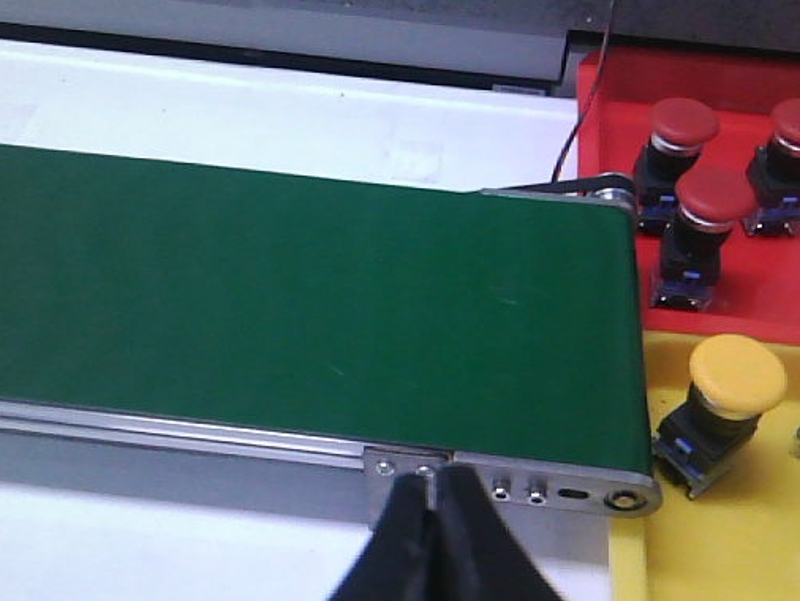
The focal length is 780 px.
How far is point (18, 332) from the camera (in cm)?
32.5
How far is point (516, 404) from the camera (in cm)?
30.8
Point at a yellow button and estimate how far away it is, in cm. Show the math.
Position in the image: (737, 375)
Opposite edges: (714, 337), (762, 411)
Apparent size = √((762 − 714)² + (411 − 337)²) = 88 px
Physical size ≈ 3.6 cm
Distance = focal length × physical size ÷ apparent size = 780 × 3.6 ÷ 88 = 31.9 cm
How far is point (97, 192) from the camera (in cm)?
38.0
